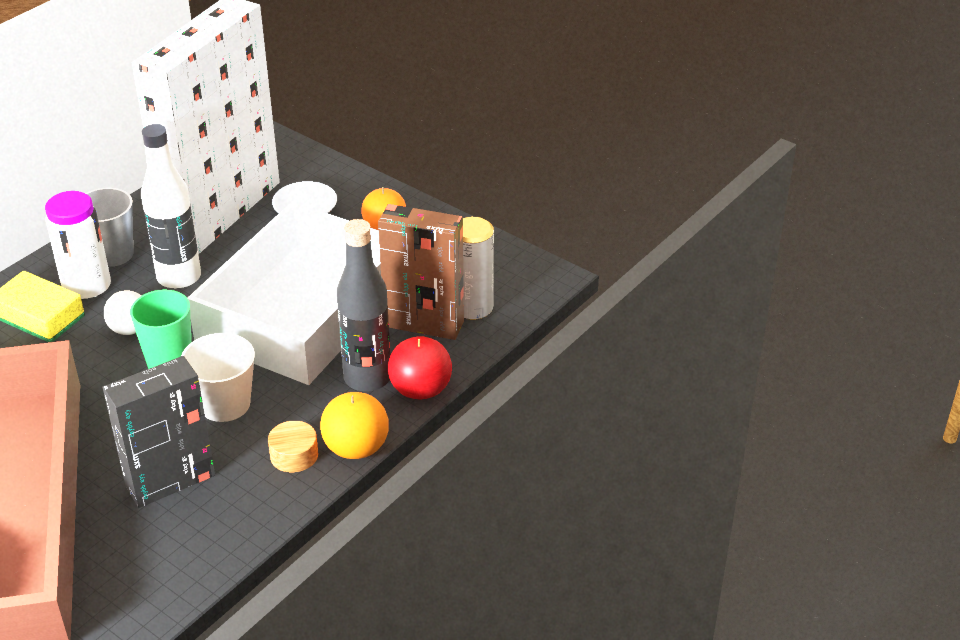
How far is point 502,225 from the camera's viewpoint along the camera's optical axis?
3.629m

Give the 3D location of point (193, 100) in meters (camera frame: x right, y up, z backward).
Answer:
(-0.370, 0.284, -1.877)

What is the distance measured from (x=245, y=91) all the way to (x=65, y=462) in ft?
1.998

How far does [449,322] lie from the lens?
1.848 meters

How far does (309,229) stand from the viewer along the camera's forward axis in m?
1.981

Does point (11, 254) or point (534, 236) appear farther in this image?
point (534, 236)

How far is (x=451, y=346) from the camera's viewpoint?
1857 millimetres

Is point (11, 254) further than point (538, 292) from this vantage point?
Yes

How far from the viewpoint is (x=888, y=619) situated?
8.870 feet

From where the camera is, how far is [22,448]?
5.627ft

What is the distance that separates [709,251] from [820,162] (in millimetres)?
2375

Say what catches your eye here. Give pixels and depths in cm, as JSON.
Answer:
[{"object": "jar", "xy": [77, 243], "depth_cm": 186.2}, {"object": "sponge", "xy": [39, 306], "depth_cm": 186.0}]

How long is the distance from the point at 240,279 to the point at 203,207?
13.6cm

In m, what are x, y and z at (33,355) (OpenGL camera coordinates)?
(-0.535, -0.043, -1.741)

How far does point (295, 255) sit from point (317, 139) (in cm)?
197.7

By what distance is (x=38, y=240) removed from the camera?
2.213 m

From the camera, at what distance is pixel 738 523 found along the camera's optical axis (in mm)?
2883

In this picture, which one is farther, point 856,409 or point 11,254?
point 856,409
